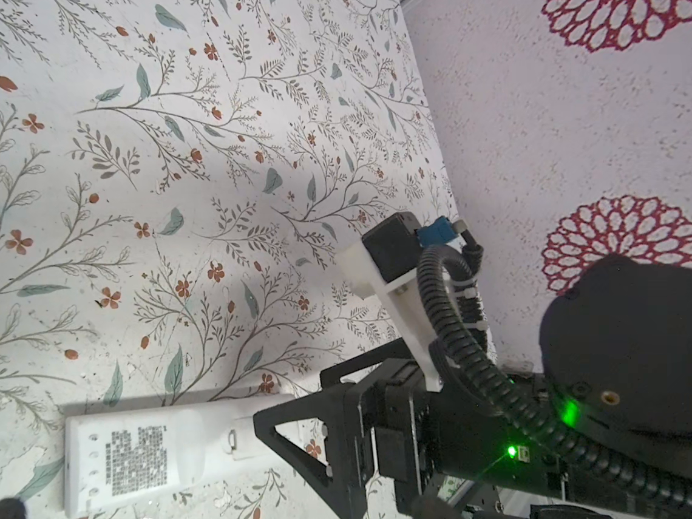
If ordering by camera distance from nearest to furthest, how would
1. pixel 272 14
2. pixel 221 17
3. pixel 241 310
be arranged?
pixel 241 310 < pixel 221 17 < pixel 272 14

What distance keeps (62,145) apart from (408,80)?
0.62 metres

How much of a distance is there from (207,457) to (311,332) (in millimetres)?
166

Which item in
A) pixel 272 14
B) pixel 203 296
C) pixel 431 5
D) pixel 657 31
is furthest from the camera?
pixel 431 5

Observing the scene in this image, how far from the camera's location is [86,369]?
20.9cm

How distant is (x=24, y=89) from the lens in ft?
0.72

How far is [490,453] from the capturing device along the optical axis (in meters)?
0.23

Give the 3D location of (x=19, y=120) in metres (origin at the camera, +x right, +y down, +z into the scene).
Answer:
(-0.199, -0.083, 0.211)

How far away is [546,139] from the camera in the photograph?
0.76 meters

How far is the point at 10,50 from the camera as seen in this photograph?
0.22 metres

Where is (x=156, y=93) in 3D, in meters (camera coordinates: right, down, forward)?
(-0.152, -0.127, 0.307)

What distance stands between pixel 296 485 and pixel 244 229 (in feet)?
0.68

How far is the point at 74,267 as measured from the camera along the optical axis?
0.22m

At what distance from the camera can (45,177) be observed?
0.710 ft

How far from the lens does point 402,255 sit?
24.7cm

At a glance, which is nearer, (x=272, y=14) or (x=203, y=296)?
(x=203, y=296)

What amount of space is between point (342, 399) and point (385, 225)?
0.315 feet

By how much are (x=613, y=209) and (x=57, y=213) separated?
740 millimetres

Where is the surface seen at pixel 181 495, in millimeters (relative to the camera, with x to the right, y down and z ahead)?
(-106, 145, 241)

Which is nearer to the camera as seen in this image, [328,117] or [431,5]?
[328,117]

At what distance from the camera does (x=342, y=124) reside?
53.6 cm

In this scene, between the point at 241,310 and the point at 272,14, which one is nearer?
the point at 241,310

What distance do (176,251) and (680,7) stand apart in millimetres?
719
